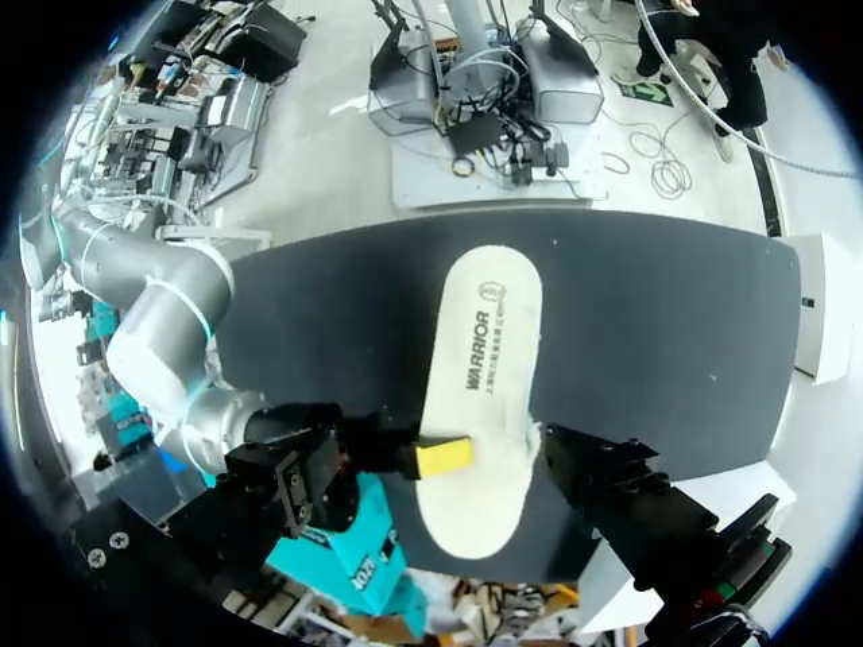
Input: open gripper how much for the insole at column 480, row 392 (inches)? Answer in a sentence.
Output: A grasp on the insole at column 480, row 392 requires a jaw opening of about 2.7 inches.
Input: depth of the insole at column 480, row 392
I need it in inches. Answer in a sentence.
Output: The camera sees the insole at column 480, row 392 at a depth of 7.3 inches.
